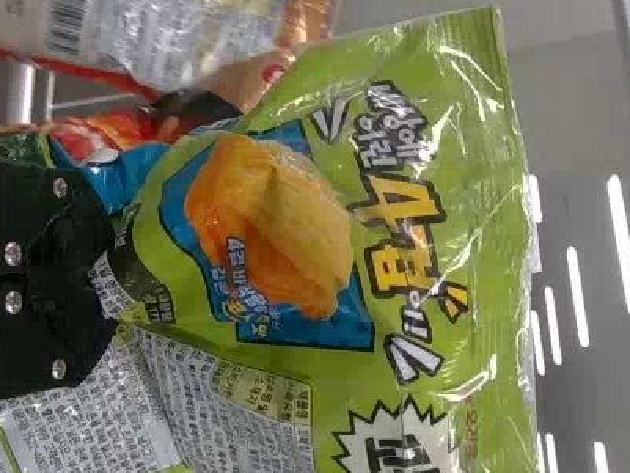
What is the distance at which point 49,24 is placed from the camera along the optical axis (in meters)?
0.31

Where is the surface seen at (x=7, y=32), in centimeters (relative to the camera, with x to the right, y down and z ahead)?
(-14.9, -9.9, 30.7)

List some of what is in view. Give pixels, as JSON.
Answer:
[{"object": "green bag", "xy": [275, 249]}]

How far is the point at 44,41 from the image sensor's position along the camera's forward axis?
1.013 feet

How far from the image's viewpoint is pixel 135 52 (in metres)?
0.32

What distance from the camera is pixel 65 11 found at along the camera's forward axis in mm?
307

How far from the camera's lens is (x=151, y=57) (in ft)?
1.04

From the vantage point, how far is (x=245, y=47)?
0.32 metres

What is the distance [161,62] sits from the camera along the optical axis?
1.040ft

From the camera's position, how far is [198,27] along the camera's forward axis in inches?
12.47
